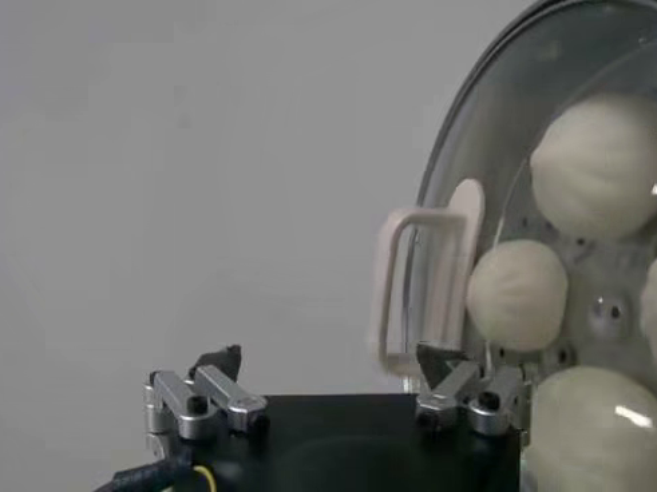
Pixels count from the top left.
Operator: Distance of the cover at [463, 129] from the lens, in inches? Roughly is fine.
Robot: 12
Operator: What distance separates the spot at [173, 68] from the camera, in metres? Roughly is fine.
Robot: 0.53
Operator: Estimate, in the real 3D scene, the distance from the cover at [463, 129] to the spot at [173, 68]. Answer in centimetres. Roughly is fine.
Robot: 38
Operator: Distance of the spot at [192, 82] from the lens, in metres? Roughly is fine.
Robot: 0.53
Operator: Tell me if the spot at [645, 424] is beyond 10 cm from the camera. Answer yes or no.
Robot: Yes
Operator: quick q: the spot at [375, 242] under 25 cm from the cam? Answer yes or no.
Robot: No
